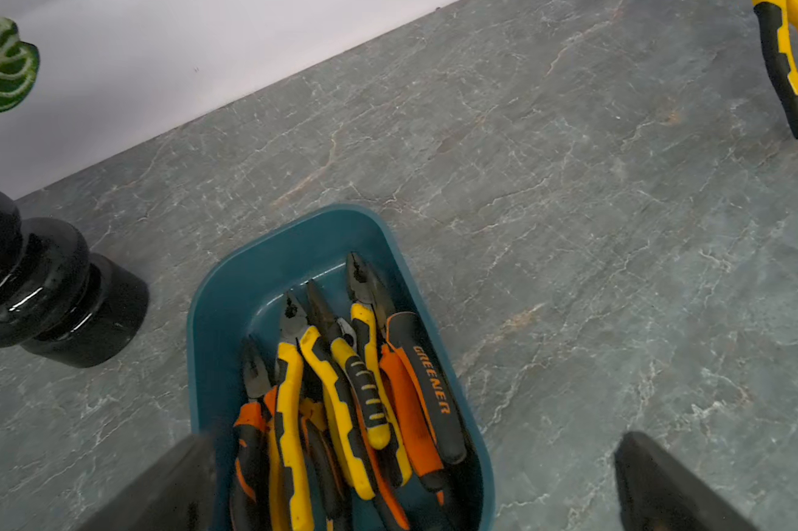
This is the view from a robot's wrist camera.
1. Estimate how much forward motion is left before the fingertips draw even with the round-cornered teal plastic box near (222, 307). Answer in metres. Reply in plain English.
The along-axis distance from the fingertips to the round-cornered teal plastic box near (222, 307) works out to 0.206m.
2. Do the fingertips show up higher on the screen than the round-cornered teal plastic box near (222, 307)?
No.
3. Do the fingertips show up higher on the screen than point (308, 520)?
Yes.
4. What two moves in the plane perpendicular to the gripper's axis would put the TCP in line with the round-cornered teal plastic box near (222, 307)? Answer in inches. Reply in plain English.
The in-plane displacement from the gripper axis to the round-cornered teal plastic box near (222, 307) amounts to 5.9in left and 4.7in down.
